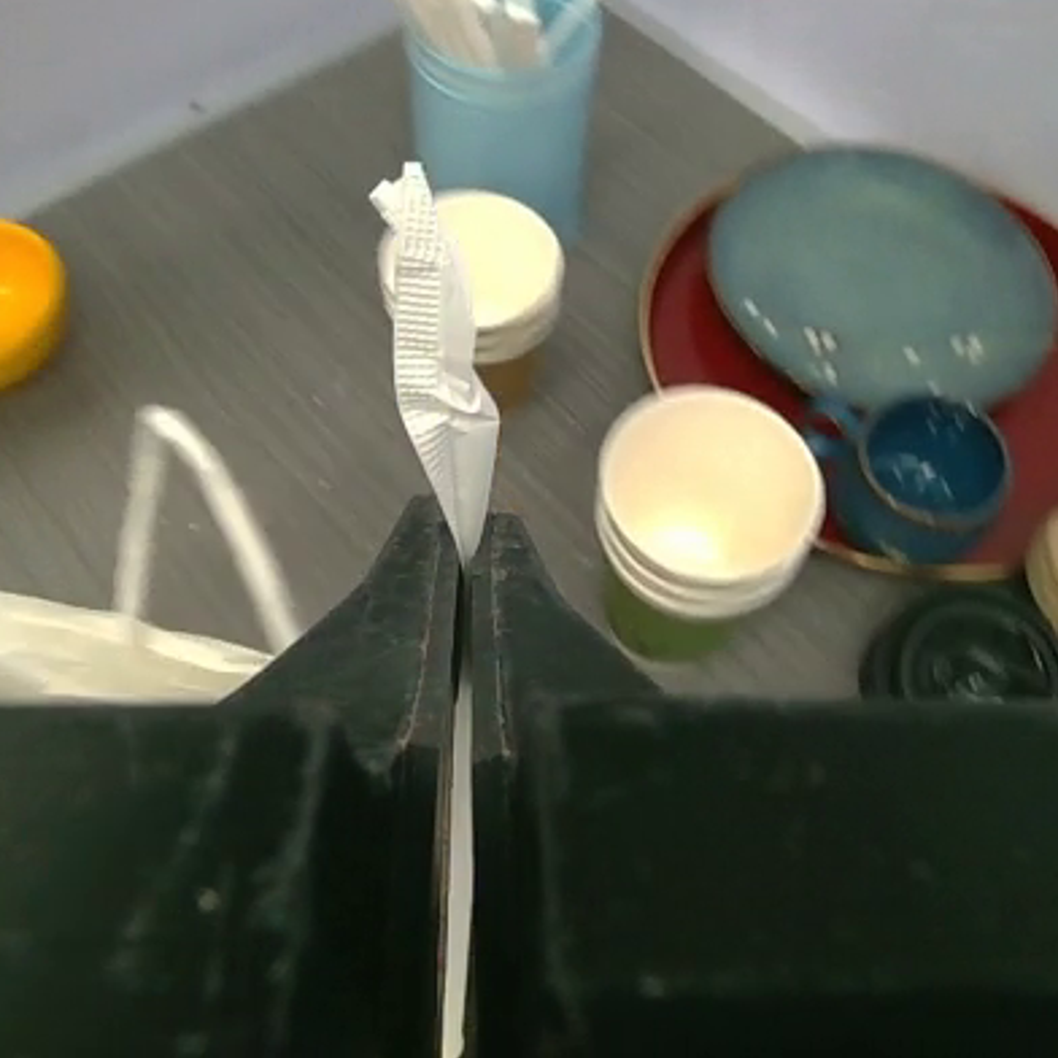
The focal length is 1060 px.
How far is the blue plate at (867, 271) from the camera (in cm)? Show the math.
Physical span ≈ 20.8 cm
Edge pixels: (711, 280), (1051, 272)
Apparent span = √((1051 − 711)² + (280 − 272)²) = 340 px
Distance = focal length × physical span / apparent span = 1060 × 20.8 / 340 = 64.8 cm
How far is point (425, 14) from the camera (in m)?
0.522
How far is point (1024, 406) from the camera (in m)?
0.613
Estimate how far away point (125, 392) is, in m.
0.621
